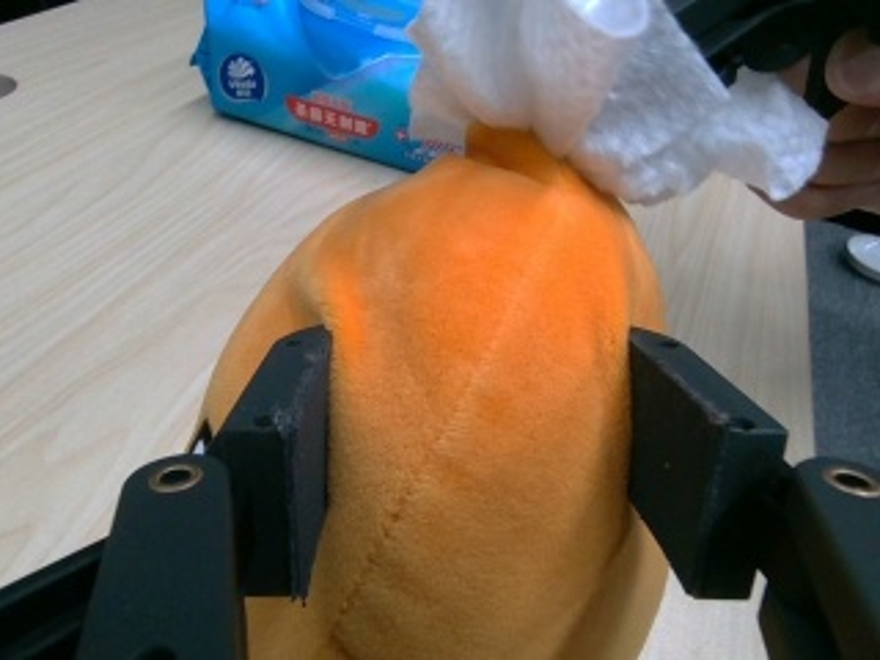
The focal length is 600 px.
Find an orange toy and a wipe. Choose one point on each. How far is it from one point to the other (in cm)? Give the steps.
Orange toy: at (474, 276), depth ≈ 9.0 cm
Wipe: at (584, 72), depth ≈ 9.9 cm
Difference in the image plane ≈ 4.0 cm
Depth difference = 9.9 - 9.0 = 0.9 cm
Distance = √(difference in the image plane² + depth difference²) = √(4.0² + 0.9²) = 4.1 cm
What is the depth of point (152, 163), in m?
0.341
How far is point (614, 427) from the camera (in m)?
0.089
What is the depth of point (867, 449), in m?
0.998
